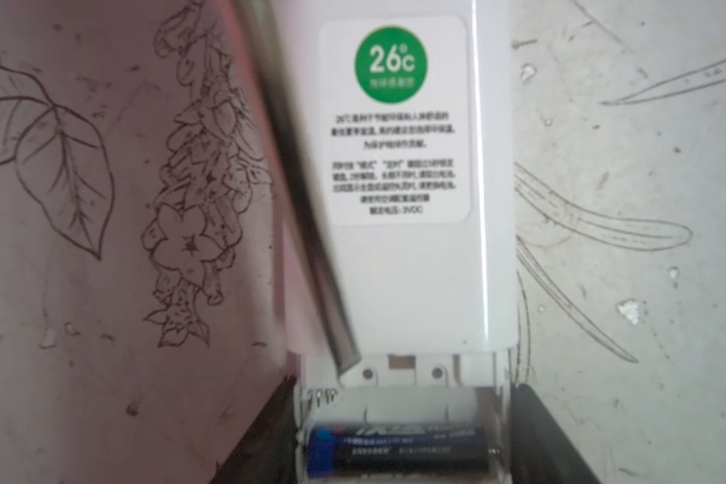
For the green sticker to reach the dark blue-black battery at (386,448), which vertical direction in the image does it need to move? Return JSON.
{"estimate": "down"}

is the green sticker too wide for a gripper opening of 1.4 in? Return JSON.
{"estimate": false}

